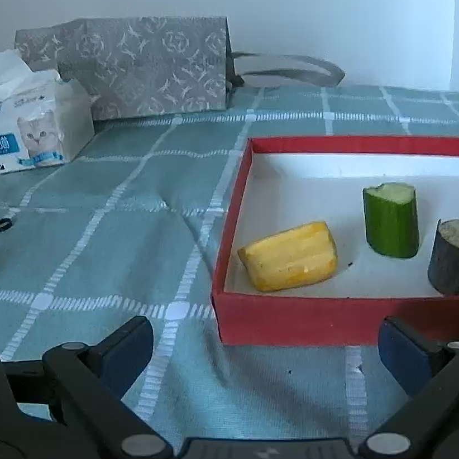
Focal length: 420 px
Answer false or true: the yellow chunk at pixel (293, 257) would be the shorter one if set beside the tissue box at pixel (36, 128).
true
From a fixed spot the same distance from both, which of the tissue box at pixel (36, 128) or the yellow chunk would need less zoom to fill the frame?
the tissue box
